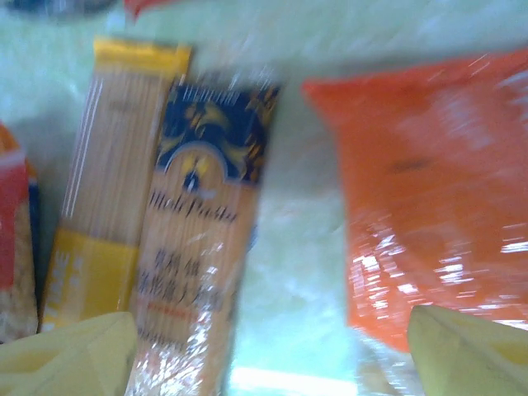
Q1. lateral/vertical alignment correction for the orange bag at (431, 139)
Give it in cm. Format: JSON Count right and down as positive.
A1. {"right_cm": 7.6, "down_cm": -3.4}

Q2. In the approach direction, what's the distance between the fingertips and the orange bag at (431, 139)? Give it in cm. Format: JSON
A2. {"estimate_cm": 7.9}

